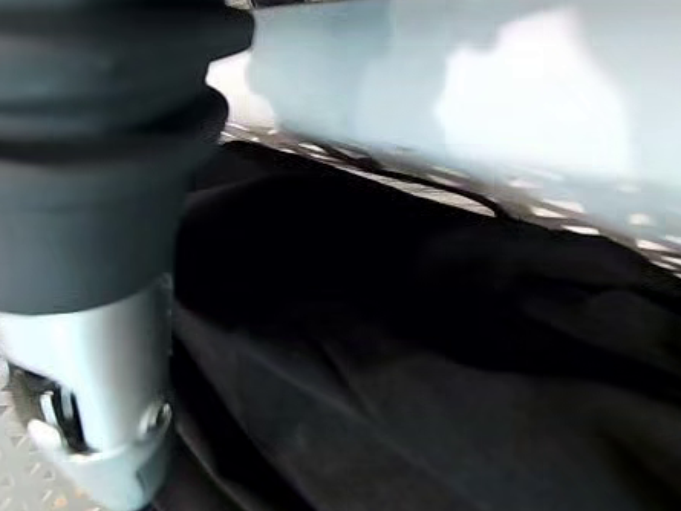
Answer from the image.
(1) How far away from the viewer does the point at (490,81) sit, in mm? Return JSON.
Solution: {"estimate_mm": 72}
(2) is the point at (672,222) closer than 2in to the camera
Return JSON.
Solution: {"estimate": false}
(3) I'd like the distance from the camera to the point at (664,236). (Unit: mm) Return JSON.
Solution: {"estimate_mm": 79}
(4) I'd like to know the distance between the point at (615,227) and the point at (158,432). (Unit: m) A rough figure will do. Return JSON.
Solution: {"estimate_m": 0.08}
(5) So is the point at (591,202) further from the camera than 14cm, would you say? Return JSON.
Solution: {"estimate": false}
